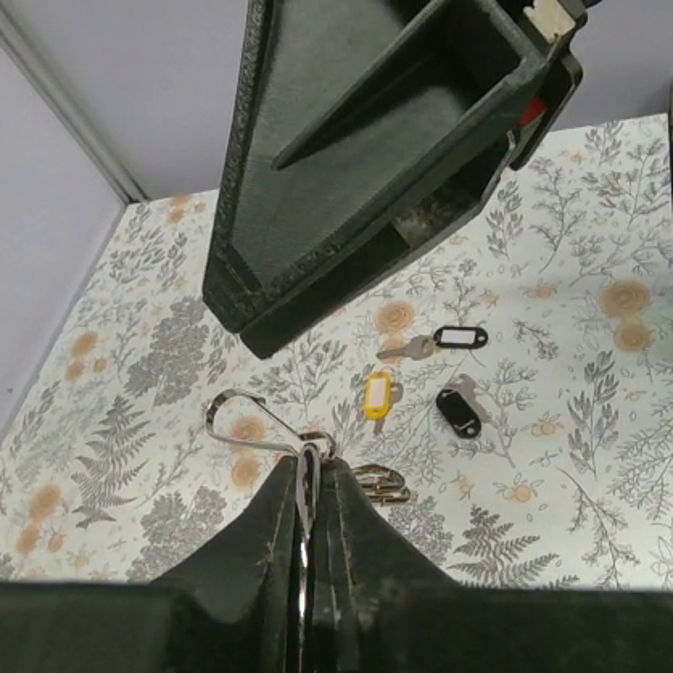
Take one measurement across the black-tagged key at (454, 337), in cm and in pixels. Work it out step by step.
Physical span ≈ 4.8 cm
Opposite edges: (433, 337), (488, 337)
Span in the image = 488 - 433 = 55 px
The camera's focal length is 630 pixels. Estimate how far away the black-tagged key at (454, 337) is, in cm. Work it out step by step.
Depth = focal length * physical span / span in the image = 630 * 4.8 / 55 = 55.0 cm
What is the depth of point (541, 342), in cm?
53.2
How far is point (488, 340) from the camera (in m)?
0.55
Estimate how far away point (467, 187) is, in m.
0.18
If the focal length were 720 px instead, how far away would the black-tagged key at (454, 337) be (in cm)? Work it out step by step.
Depth = focal length * physical span / span in the image = 720 * 4.8 / 55 = 62.8 cm
